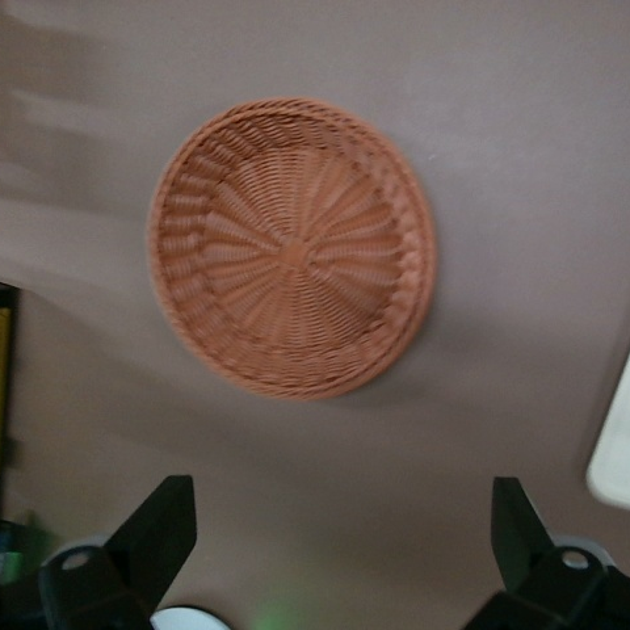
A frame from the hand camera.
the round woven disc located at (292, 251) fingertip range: 403 mm
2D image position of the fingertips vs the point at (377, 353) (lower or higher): lower
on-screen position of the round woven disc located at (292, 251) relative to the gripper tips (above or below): above
